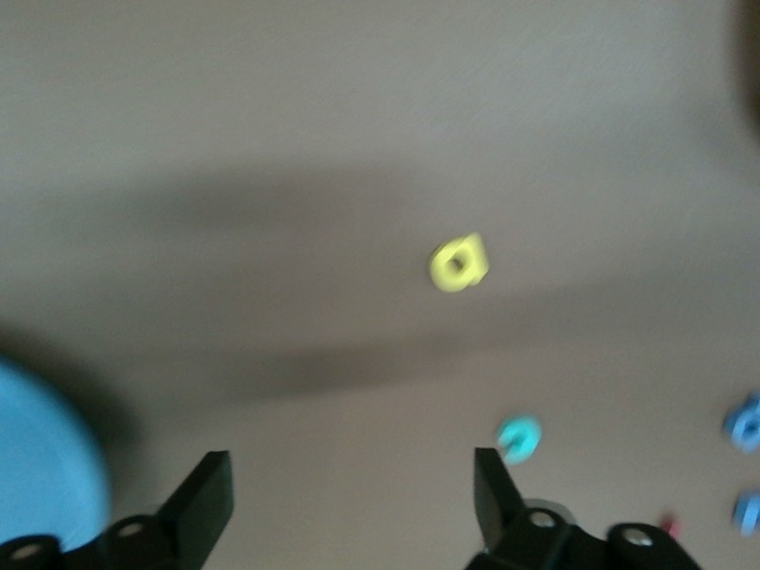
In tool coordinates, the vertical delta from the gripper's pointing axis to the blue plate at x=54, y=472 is 59 mm down.
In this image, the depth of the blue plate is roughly 279 mm.
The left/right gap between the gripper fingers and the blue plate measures 191 mm to the left.
